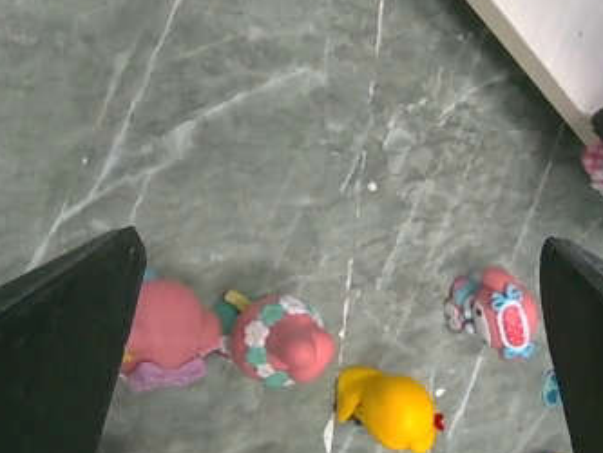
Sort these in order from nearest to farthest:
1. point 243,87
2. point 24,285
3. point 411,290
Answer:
point 24,285
point 243,87
point 411,290

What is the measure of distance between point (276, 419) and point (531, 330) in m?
0.157

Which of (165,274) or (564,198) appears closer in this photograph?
(165,274)

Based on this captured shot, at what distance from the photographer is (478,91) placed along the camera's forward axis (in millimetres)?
459

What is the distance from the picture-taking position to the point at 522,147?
488mm

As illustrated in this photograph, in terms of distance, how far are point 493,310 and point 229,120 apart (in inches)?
7.43

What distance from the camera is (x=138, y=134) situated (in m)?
0.329

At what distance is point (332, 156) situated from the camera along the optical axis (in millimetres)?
393

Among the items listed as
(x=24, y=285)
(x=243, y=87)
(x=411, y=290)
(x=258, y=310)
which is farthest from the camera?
(x=411, y=290)

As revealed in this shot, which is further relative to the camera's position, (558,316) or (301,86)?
(301,86)

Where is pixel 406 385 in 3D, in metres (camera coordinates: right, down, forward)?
(0.056, 0.083, 0.377)

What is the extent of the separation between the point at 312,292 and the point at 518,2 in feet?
0.648

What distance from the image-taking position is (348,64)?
1.296 ft

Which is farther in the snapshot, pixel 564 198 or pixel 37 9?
pixel 564 198

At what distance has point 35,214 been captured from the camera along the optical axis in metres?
0.306

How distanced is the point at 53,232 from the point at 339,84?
0.170m

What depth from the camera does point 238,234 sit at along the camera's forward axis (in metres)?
0.362

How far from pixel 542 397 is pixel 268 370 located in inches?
11.14

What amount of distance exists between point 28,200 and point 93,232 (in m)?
0.031

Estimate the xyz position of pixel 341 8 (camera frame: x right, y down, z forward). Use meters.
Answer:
(0.022, -0.122, 0.389)

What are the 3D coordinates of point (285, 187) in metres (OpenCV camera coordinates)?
(-0.008, -0.021, 0.377)

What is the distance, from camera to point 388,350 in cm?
42.7

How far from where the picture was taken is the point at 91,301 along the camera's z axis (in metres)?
0.130
